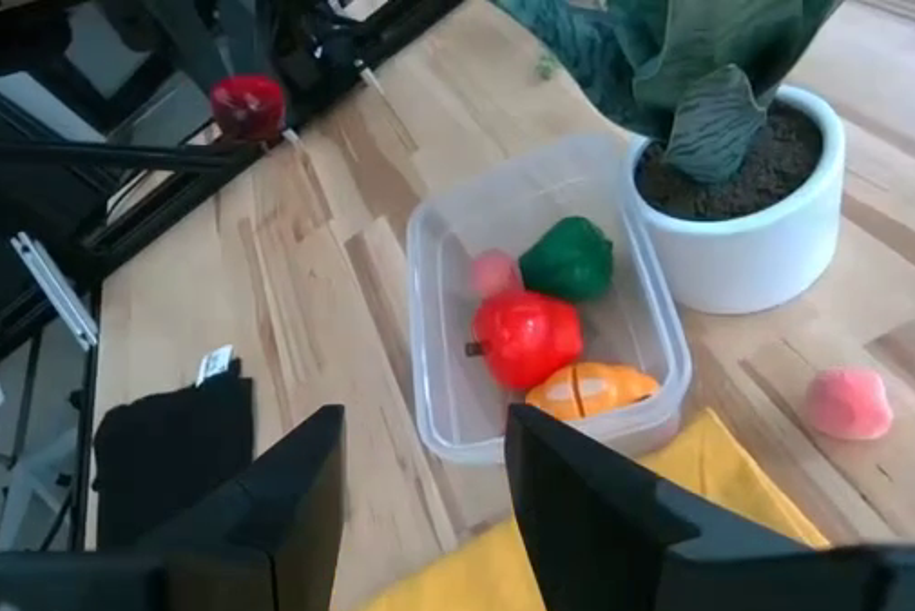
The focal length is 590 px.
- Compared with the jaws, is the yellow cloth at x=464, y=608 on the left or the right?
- right
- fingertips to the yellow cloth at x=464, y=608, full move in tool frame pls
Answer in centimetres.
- right: 3.3 centimetres, down: 18.2 centimetres and forward: 13.3 centimetres
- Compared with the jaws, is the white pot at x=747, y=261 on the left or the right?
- right
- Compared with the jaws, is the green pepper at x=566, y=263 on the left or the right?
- right
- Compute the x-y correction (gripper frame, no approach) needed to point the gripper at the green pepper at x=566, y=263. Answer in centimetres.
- right: 9.7 centimetres and down: 2.9 centimetres
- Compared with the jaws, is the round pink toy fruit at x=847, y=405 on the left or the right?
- right
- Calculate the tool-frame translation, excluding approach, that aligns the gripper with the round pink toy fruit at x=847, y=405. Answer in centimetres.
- right: 19.0 centimetres and down: 6.3 centimetres
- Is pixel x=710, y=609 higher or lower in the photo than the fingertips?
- lower
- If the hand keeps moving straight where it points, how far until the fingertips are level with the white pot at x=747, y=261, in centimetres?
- about 17.4 centimetres
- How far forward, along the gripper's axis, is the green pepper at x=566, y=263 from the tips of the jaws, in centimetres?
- about 23.5 centimetres
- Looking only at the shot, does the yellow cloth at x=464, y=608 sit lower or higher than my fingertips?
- lower
